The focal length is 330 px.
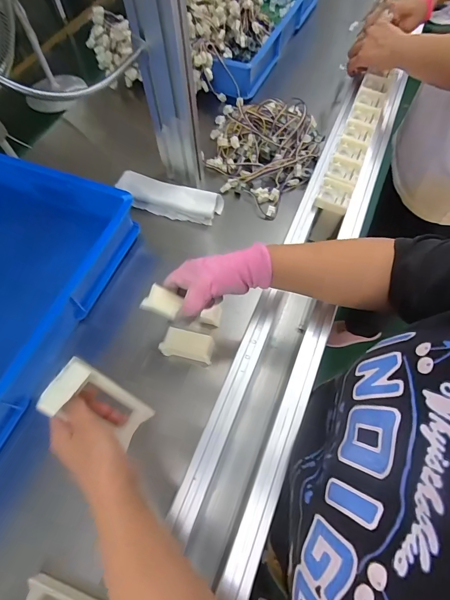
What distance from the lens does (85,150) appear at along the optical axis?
3.921 feet

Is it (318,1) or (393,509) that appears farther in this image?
(318,1)

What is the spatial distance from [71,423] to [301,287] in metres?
0.292

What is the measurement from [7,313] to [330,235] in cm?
66.0

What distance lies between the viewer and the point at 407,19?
64.0cm

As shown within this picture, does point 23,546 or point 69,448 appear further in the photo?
point 23,546

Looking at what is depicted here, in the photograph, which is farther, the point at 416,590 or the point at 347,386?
the point at 347,386

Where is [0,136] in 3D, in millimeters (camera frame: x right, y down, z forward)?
(-741, -538, 1101)

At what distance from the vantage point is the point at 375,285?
39.1cm

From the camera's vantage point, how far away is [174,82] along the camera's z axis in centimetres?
56.7

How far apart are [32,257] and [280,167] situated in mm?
566

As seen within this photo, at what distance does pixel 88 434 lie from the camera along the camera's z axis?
0.298 meters

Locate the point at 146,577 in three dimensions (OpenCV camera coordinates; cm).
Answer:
(-6.4, 22.4, 27.1)

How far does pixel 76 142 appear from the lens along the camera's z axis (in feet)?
3.846

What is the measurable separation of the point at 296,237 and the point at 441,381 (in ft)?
1.605

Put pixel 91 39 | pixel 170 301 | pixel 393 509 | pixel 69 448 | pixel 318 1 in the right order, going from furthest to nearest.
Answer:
pixel 318 1 → pixel 91 39 → pixel 170 301 → pixel 69 448 → pixel 393 509

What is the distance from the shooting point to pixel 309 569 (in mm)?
221

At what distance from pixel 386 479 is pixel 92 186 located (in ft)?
2.083

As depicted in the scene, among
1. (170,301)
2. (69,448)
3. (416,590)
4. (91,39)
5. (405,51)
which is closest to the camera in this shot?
(416,590)

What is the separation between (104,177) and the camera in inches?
49.74

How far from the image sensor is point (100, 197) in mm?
634

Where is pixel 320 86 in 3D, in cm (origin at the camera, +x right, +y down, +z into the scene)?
(29.1, -65.0, 101.9)

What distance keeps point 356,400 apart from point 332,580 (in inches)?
4.69
